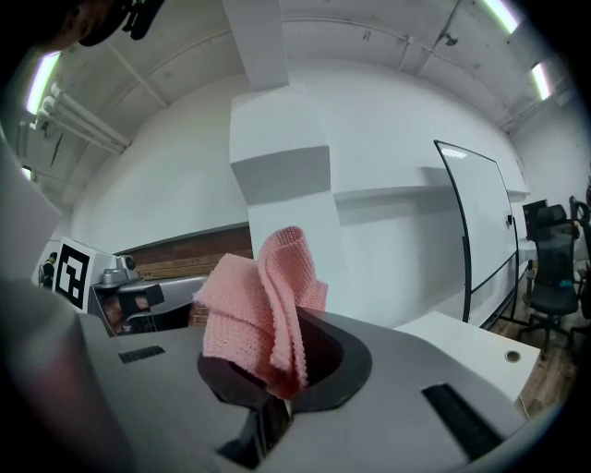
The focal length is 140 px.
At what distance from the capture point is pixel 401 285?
737 millimetres

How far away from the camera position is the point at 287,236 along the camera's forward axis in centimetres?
10.4

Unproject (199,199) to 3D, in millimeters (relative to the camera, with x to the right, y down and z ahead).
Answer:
(-567, -230, 714)

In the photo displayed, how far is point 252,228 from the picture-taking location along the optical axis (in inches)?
24.79

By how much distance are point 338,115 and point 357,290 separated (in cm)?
109.3

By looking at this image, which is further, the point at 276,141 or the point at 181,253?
the point at 181,253

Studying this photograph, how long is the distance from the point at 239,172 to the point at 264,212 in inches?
8.21

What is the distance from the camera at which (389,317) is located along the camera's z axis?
2.369 ft

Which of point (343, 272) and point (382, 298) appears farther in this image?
point (382, 298)

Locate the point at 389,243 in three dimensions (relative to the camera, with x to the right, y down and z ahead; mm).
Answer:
(580, 34, 766)

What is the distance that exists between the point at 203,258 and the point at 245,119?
842 millimetres

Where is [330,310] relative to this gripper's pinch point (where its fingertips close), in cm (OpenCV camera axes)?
(16.1, 26.8, 45.8)

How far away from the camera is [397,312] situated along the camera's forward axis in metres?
0.72

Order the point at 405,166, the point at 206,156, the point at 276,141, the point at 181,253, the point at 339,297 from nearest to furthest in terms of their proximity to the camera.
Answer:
the point at 276,141 < the point at 339,297 < the point at 405,166 < the point at 206,156 < the point at 181,253

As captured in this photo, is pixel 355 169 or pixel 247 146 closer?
pixel 247 146

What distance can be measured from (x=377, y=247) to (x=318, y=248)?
43.1 centimetres

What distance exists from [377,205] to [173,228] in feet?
4.22

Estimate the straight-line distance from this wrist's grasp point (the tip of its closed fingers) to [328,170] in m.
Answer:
0.58

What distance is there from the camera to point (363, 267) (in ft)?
2.51

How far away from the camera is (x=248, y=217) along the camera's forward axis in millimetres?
636

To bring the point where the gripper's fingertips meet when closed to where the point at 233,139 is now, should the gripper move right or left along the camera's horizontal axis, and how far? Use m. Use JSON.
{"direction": "left", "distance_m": 0.265}

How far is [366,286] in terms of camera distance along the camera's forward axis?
2.467 feet

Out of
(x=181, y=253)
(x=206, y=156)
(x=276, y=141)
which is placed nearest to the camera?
(x=276, y=141)

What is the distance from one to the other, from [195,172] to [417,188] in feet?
4.60

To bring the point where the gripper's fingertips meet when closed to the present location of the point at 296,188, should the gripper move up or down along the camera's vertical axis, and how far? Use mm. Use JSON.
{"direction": "up", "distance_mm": 272}

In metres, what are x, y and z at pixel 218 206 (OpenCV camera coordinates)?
(-0.421, -0.173, 0.702)

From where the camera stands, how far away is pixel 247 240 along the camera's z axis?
0.82 meters
